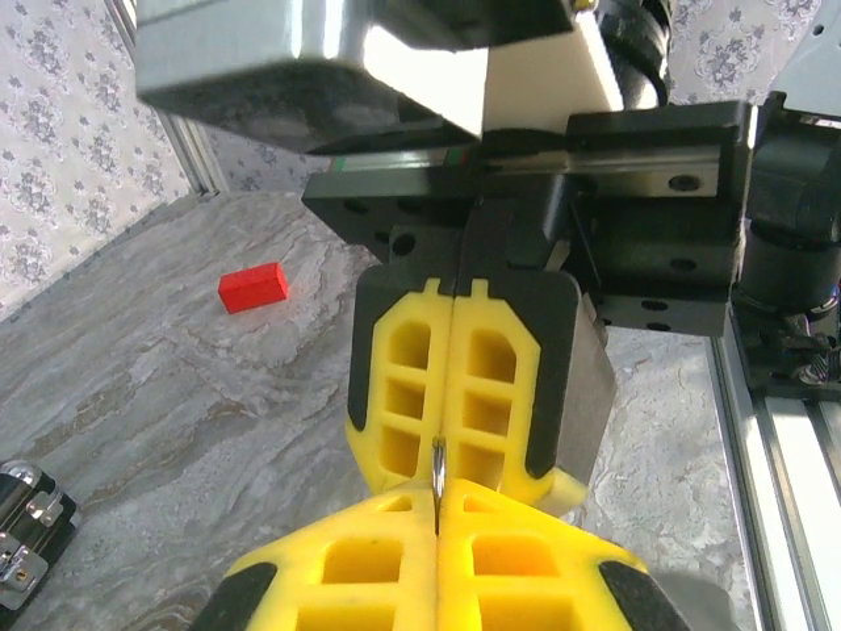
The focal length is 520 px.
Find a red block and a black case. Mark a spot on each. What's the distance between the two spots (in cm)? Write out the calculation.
Red block: pixel (258, 285), depth ~ 50.5 cm
Black case: pixel (40, 518), depth ~ 30.1 cm
Gap in the image plane ~ 16.2 cm
Depth gap = 50.5 - 30.1 = 20.4 cm
Straight-line distance = sqrt(gap in the image plane**2 + depth gap**2) = sqrt(16.2**2 + 20.4**2) = 26.0 cm
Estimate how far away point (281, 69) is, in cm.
6.4
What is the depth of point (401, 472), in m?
0.117
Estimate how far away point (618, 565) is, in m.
0.062
